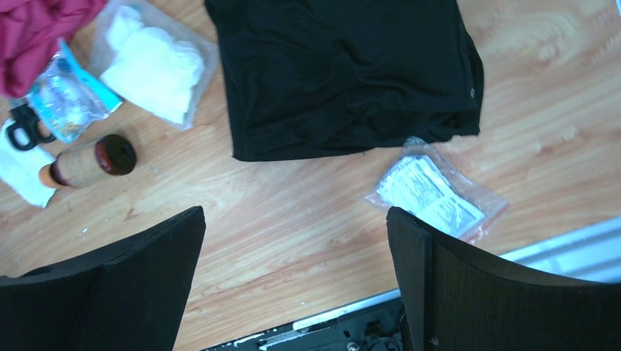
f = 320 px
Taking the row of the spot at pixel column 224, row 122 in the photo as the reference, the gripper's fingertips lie below it.
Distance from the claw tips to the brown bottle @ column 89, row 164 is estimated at 27.0 centimeters.
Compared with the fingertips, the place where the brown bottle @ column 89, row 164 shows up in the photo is higher.
